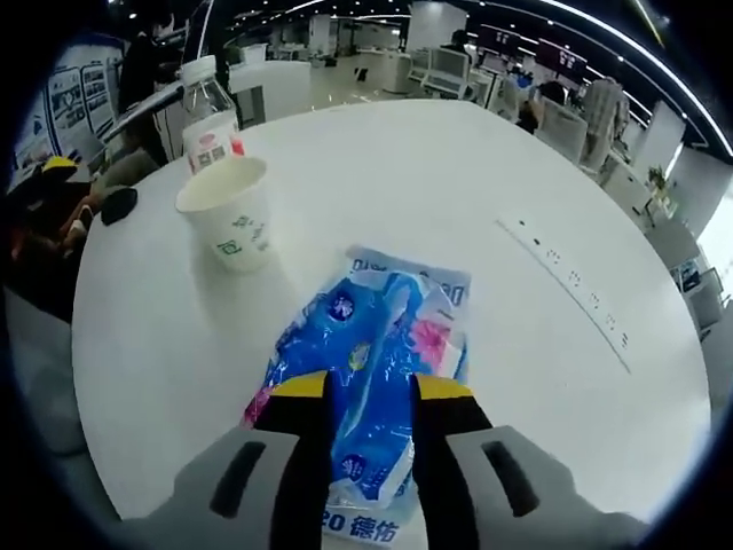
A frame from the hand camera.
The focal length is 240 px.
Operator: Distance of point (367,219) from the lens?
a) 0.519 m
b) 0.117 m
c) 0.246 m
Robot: c
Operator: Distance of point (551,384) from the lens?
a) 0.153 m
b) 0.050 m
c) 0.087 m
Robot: a
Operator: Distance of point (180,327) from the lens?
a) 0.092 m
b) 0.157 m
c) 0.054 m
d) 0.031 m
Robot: b
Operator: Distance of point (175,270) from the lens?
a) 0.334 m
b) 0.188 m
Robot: b
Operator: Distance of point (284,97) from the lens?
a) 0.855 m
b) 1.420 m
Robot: b
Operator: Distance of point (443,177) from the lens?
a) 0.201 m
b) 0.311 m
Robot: b
